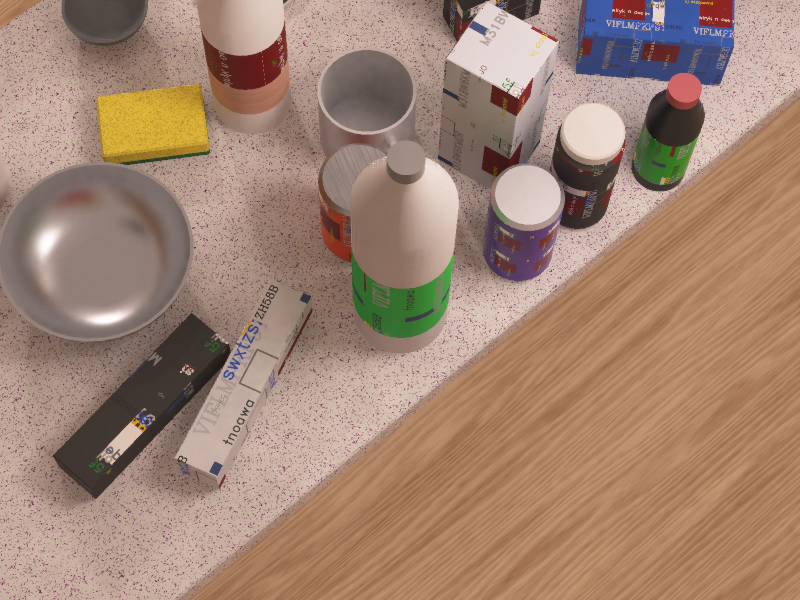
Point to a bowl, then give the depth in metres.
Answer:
[95, 252], 1.654 metres

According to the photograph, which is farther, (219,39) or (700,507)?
(700,507)

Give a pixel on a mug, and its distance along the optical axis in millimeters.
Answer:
(366, 100), 1720 millimeters

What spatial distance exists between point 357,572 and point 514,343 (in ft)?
1.36

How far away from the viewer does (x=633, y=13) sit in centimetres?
167.9

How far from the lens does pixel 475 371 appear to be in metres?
2.59

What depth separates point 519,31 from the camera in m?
1.53

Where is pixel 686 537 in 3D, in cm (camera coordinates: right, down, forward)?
(40.7, 33.7, 250.2)

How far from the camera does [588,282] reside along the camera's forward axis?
2.65m

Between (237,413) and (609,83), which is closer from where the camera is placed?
(237,413)

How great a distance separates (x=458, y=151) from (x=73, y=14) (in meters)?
0.41

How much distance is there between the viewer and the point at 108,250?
65.16 inches

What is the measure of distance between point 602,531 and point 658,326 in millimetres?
328

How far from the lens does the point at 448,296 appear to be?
1583 millimetres

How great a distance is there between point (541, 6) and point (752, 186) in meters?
1.03

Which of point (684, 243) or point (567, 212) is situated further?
point (684, 243)

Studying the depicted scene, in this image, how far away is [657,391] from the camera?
2585 mm

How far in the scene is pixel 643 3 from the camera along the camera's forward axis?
168.3 cm

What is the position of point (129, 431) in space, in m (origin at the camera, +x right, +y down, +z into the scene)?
(-0.239, 0.116, 1.555)
